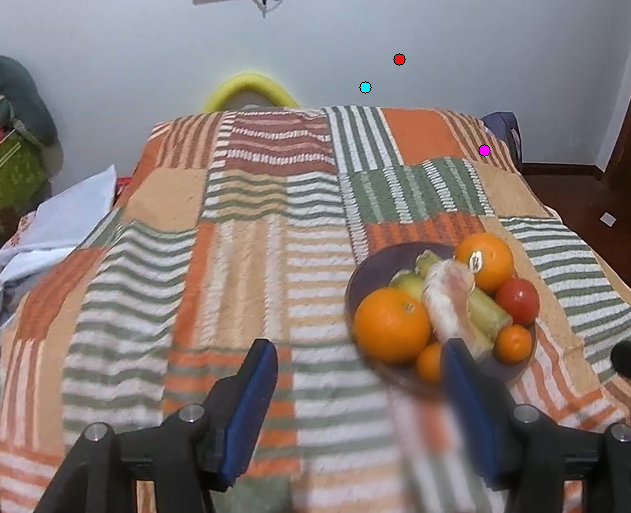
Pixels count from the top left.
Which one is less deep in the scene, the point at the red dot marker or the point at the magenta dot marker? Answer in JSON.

{"value": "point at the magenta dot marker"}

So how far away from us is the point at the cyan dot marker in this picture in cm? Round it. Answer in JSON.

{"value_cm": 126}

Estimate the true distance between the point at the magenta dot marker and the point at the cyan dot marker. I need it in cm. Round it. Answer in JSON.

{"value_cm": 87}

